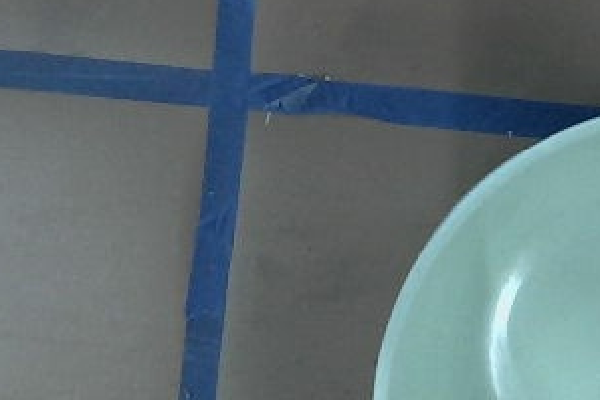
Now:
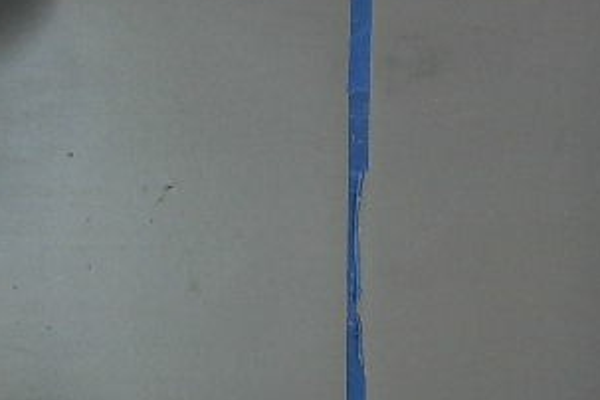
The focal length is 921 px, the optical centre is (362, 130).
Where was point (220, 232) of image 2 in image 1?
out of view
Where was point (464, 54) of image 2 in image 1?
[395, 269]
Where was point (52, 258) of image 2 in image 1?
out of view
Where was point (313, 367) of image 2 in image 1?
out of view
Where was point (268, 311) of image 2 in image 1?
out of view
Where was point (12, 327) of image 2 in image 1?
out of view
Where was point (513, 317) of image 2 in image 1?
out of view
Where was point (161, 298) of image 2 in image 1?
out of view
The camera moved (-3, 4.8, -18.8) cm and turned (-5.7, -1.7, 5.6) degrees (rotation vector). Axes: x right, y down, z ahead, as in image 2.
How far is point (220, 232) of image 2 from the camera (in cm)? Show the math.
In image 1: out of view, so can't triangulate
Estimated depth ≈ 46.2 cm
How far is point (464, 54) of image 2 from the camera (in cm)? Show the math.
In image 1: (395, 269)
Lens distortion: small
Without the rotation = (395, 269) rotated by (5.7, 1.7, -5.6) degrees = (431, 171)
Disparity in y = 171 − 54 = 117 px
Pixels from centre = 171 − 130 = 41 px
Depth = (focal length × move down − pixels from centre × move ahead) ÷ disparity = (921 × 4.8 − 41 × (-18.8)) ÷ 117 = (4420.8 − (-770.8)) ÷ 117 = 5191.6 ÷ 117 = 44.4 cm
